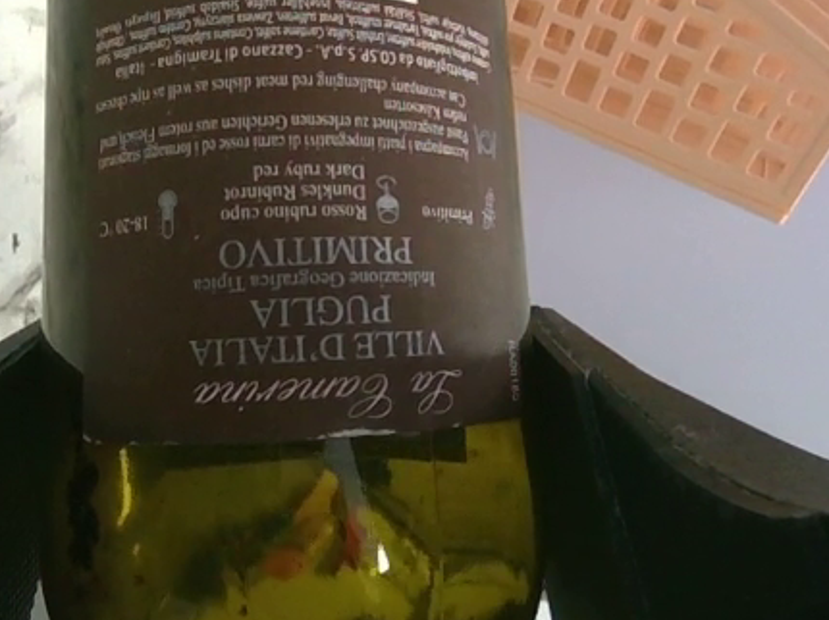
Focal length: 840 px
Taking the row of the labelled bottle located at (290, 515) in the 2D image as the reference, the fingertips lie above it.
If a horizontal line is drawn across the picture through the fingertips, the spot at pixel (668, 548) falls below it.
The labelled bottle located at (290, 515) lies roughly 0.059 m from the fingertips.
